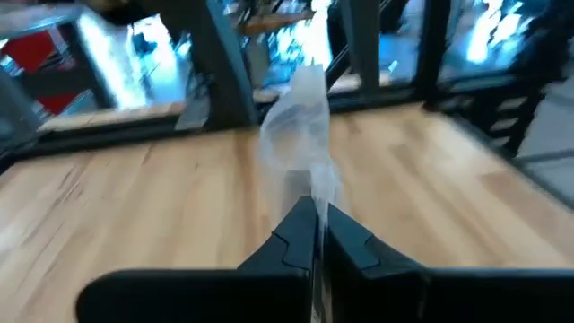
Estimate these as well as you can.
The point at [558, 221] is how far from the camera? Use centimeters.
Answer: 28.7 centimeters
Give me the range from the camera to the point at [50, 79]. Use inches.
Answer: 58.3 inches
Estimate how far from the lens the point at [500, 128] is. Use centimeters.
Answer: 57.5 centimeters
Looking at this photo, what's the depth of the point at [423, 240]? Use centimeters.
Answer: 28.4 centimeters
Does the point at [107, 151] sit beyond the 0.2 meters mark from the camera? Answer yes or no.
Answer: yes
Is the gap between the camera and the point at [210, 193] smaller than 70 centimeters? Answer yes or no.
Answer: yes
